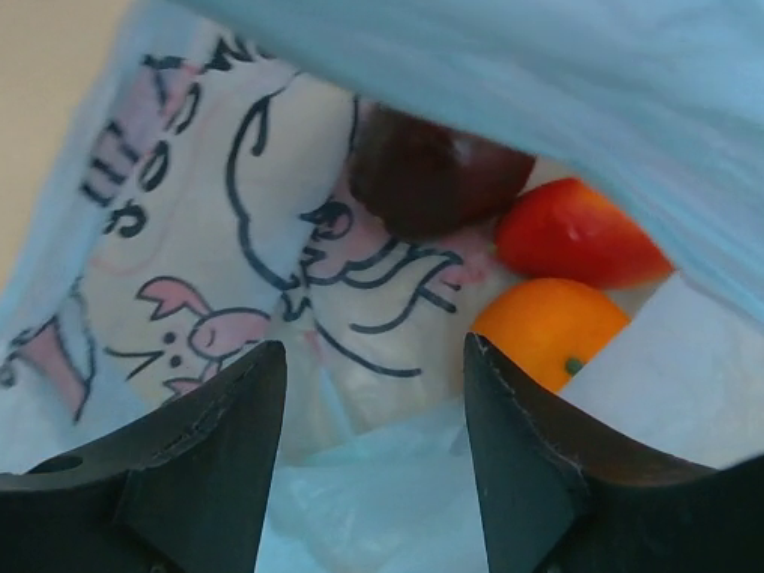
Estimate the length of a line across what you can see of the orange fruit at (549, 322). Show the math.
Physical size ≈ 4.2 cm
Endpoints: (514, 287), (589, 362)
Apparent size = √((589 − 514)² + (362 − 287)²) = 106 px
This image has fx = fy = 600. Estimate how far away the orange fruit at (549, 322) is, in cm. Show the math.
Depth = focal length × physical size ÷ apparent size = 600 × 4.2 ÷ 106 = 23.8 cm
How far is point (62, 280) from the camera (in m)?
0.295
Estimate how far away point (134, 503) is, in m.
0.063
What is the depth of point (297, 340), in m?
0.295
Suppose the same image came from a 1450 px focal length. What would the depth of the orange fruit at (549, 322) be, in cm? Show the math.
Depth = focal length × physical size ÷ apparent size = 1450 × 4.2 ÷ 106 = 57.5 cm
